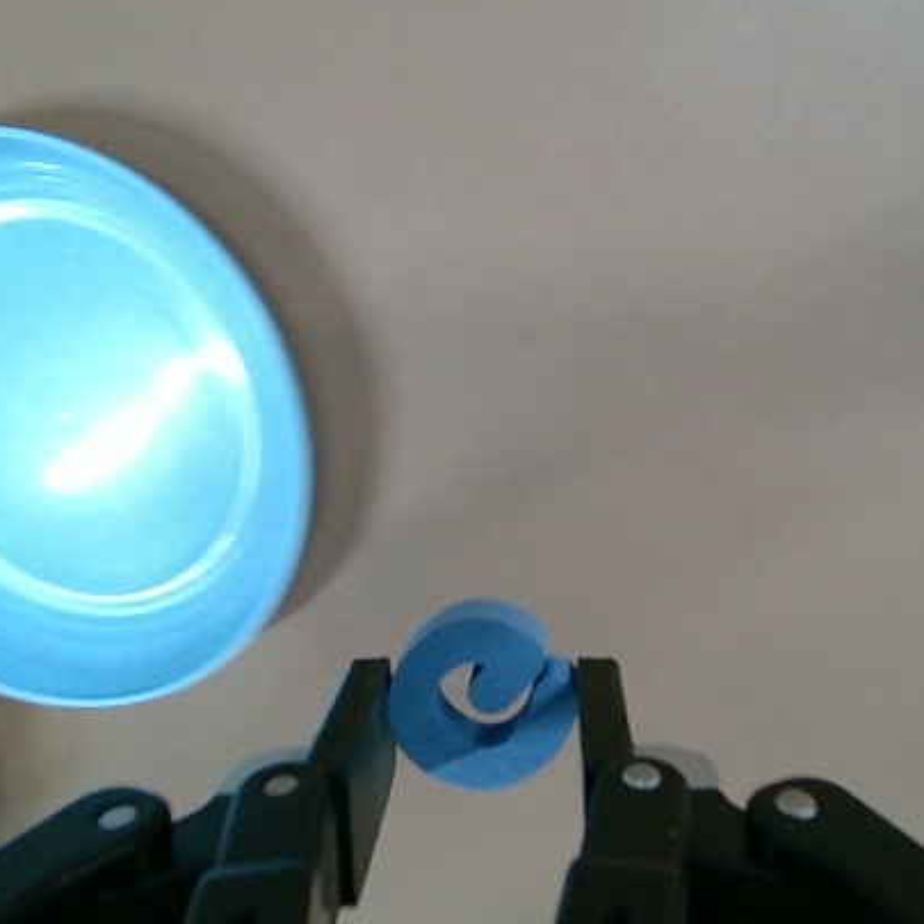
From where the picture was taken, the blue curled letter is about 14.7 cm away.
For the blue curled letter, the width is 3.1 cm.
